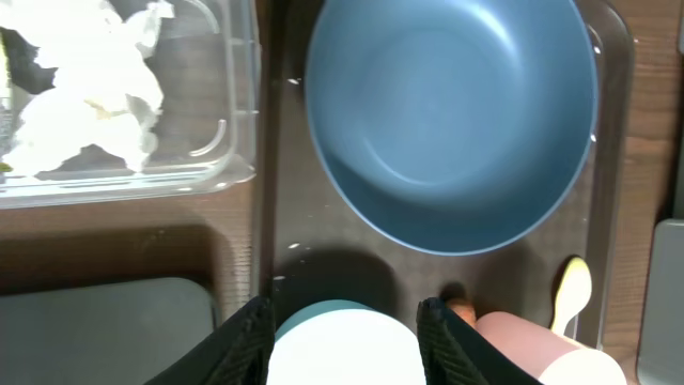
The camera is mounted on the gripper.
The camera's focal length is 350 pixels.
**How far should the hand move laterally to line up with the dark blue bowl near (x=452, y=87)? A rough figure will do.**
Right: 0.08 m

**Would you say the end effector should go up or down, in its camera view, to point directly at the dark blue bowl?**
Up

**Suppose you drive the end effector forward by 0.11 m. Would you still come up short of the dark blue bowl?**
Yes

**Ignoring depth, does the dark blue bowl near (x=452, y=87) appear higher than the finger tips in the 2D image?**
Yes

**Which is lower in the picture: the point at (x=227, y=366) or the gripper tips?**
The point at (x=227, y=366)

